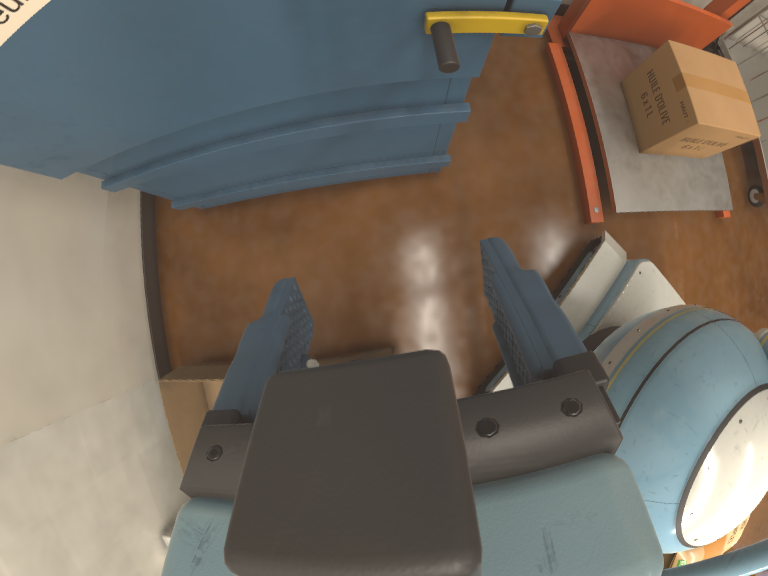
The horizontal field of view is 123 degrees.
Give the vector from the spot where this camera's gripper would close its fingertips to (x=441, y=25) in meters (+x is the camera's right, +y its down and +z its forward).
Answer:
(0.055, -0.266, 0.135)

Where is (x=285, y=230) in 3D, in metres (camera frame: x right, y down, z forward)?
(-0.308, -0.180, 1.081)

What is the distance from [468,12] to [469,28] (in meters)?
0.02

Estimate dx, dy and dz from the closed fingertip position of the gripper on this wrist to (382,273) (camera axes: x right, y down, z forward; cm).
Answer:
(-0.8, -4.2, 91.0)

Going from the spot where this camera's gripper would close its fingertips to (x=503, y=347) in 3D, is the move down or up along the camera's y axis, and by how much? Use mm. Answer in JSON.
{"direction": "down", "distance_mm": 23}

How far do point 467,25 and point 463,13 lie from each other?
16 mm

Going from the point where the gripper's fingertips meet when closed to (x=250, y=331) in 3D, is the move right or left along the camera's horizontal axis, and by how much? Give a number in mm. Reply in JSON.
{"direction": "left", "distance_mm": 53}

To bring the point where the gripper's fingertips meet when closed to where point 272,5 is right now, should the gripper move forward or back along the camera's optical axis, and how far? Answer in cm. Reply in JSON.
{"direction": "forward", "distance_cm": 9.9}

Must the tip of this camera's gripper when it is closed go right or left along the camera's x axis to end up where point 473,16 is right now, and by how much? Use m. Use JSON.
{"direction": "right", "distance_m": 0.089}

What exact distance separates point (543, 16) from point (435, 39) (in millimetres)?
129

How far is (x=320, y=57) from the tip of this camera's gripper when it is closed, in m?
0.35

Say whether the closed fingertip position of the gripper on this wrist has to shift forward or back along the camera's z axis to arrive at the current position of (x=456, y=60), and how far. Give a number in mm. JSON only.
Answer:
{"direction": "forward", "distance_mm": 139}

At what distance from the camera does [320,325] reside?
3.561 feet

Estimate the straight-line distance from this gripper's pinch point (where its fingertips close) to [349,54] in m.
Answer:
0.35

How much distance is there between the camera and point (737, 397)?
0.33 meters

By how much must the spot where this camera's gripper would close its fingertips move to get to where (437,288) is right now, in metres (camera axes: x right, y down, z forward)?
(0.156, 0.003, 0.903)

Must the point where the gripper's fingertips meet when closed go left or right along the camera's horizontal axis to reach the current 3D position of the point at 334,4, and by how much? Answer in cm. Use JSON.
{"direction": "left", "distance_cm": 5.2}

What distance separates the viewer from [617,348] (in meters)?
0.55

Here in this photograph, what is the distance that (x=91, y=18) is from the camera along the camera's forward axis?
0.18 m

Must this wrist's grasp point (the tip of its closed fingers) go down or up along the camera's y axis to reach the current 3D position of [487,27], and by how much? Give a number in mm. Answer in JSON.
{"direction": "up", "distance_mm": 279}
